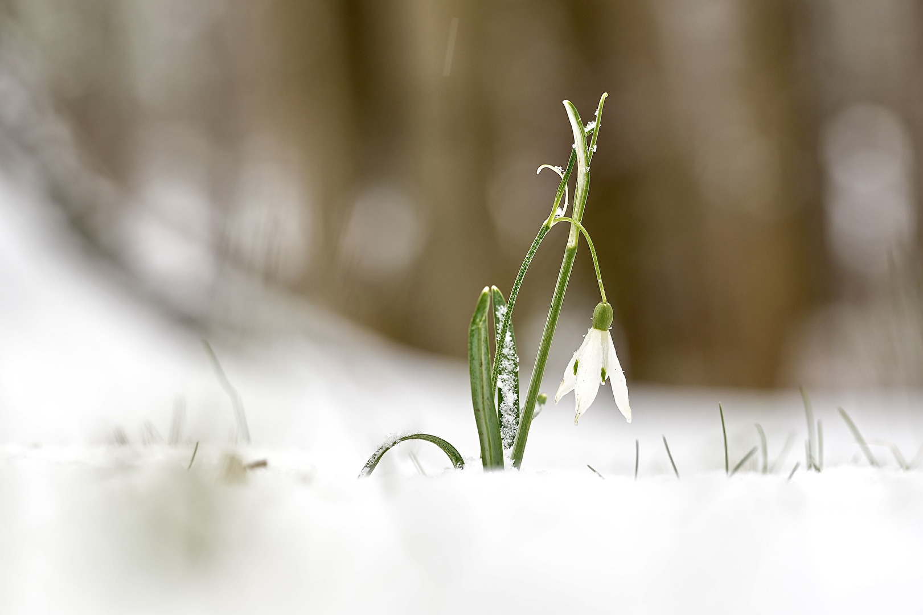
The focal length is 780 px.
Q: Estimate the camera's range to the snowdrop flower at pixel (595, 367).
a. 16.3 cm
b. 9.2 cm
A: a
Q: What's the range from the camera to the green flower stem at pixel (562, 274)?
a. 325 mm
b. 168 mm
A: b
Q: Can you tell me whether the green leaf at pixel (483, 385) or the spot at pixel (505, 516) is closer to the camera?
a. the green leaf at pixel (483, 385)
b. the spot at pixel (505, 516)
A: b
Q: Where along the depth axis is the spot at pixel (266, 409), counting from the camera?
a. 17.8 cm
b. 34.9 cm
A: a
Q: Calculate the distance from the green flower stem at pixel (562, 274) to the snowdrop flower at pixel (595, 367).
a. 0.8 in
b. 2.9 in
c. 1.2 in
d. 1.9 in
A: a
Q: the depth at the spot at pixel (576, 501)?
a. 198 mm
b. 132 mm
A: b
